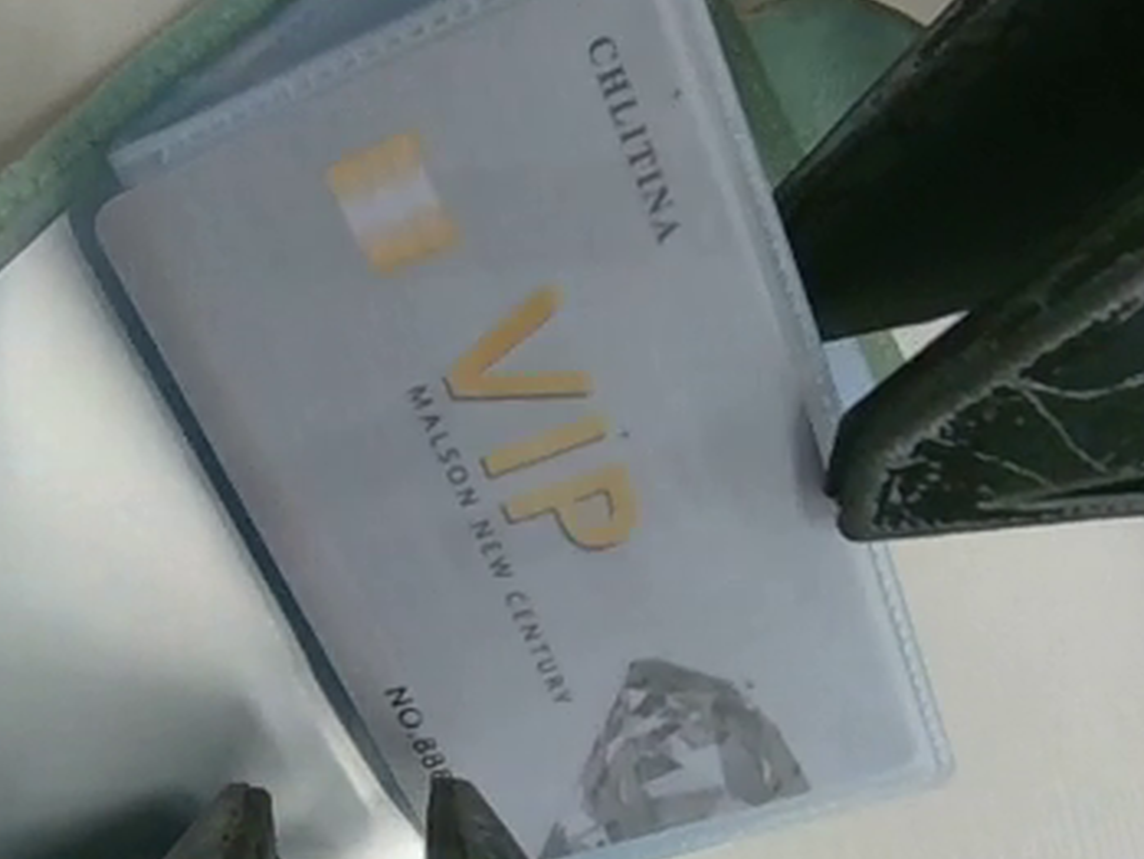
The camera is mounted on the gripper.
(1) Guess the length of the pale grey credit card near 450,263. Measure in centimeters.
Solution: Roughly 8.6 cm.
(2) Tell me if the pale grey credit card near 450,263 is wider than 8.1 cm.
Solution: No.
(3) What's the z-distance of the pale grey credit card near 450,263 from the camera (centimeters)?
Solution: Roughly 12.7 cm.
